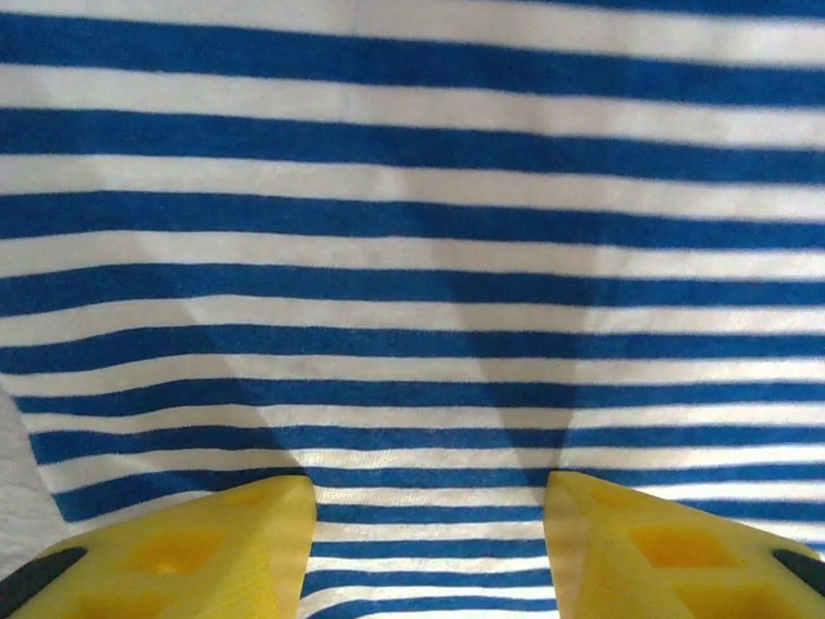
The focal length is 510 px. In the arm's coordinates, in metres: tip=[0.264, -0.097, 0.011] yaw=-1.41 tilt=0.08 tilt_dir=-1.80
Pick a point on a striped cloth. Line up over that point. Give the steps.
Striped cloth: pixel (422, 254)
Going straight down, the gripper lands at: (425, 491)
Offset right in the picture: about 0.000 m
Offset up in the picture: about 0.049 m
Picture right, in the arm's axes = (cos(yaw), sin(yaw)) = (cos(-1.41), sin(-1.41)) = (0.160, -0.987)
Picture up, in the arm's axes = (-sin(yaw), cos(yaw)) = (0.987, 0.160)
Move = offset right * picture right + offset up * picture up = 0.000 * (0.160, -0.987) + 0.049 * (0.987, 0.160) = (0.048, 0.008) m
Goal = tip + move = (0.264, -0.097) + (0.048, 0.008) = (0.312, -0.089) m
Length of the move = sqrt(0.048^2 + 0.008^2) = 0.049 m
Lined up already (within 0.02 m)? 0.049 >= 0.02, so no
